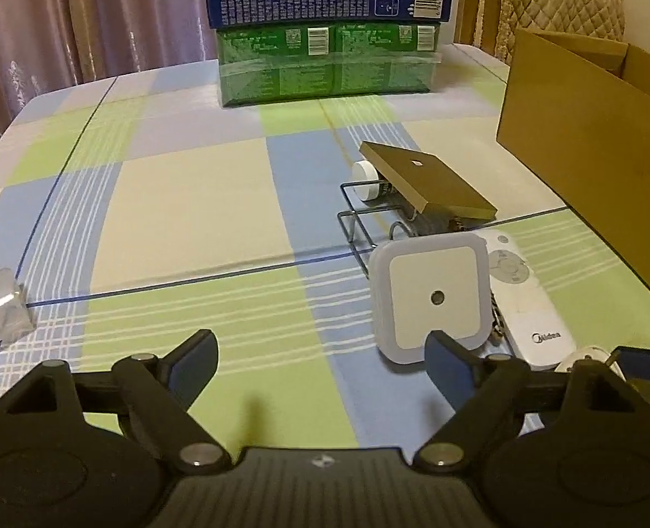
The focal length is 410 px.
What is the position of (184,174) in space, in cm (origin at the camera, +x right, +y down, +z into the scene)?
(-12.6, -7.9, 34.8)

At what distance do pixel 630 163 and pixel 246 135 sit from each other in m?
0.354

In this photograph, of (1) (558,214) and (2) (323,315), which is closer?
(2) (323,315)

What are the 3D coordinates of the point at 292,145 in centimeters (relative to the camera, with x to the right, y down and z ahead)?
(-3.1, -11.3, 38.3)

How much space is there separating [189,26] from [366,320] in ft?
4.363

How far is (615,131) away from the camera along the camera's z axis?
9.73 inches

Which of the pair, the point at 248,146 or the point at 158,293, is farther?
the point at 248,146

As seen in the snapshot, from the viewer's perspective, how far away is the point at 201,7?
113.2 cm

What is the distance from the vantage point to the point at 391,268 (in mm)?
204

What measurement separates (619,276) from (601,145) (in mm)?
106

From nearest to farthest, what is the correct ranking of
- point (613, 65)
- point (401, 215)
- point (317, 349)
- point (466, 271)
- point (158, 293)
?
point (466, 271), point (317, 349), point (158, 293), point (401, 215), point (613, 65)

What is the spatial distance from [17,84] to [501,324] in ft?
5.361

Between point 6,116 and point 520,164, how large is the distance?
1664mm

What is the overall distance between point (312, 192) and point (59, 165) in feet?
0.905

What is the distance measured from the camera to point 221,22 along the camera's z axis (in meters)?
0.365

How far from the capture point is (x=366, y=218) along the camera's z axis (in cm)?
31.1

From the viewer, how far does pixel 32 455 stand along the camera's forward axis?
0.051m

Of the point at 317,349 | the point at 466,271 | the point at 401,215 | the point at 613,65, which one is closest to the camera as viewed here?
the point at 466,271

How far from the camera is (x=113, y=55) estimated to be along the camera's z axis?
1.134 metres

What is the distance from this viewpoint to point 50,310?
0.780ft

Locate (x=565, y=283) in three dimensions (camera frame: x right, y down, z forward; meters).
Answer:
(0.175, 0.017, 0.263)

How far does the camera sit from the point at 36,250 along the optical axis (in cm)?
27.7

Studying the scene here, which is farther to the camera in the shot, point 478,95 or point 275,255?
point 478,95
